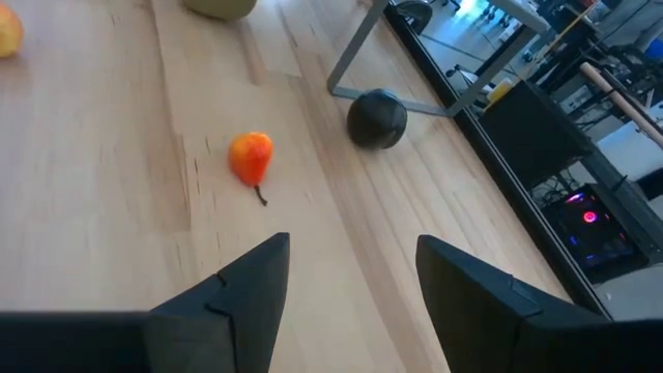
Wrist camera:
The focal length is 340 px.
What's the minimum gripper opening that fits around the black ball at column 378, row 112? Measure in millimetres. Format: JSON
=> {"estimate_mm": 55}
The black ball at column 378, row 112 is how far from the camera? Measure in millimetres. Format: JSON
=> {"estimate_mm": 305}
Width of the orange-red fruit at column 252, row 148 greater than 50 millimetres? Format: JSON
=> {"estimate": false}
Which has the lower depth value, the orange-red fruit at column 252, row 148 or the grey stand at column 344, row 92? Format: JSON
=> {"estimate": "orange-red fruit"}
